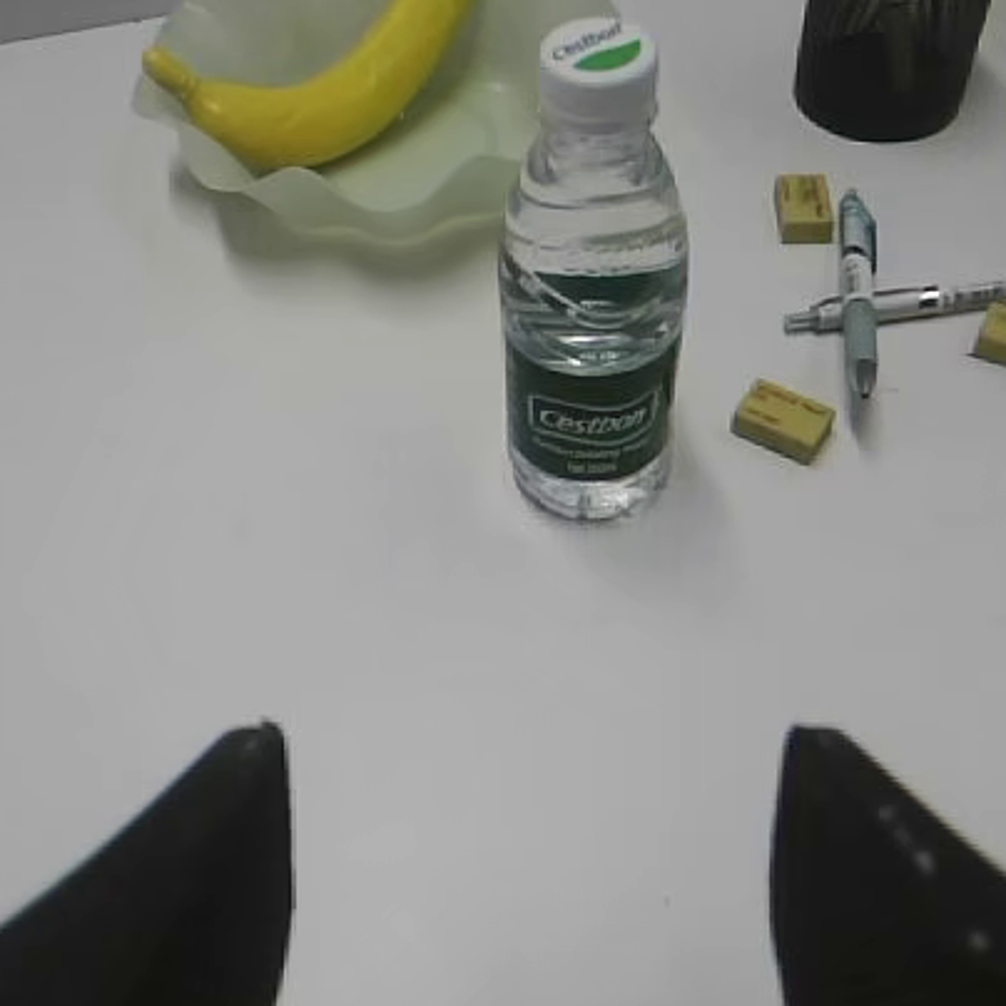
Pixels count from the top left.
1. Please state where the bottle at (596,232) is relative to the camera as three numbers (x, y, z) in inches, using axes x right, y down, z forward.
1.1, -2.8, 13.5
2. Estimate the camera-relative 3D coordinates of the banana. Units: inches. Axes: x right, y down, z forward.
-3.3, -6.4, 21.5
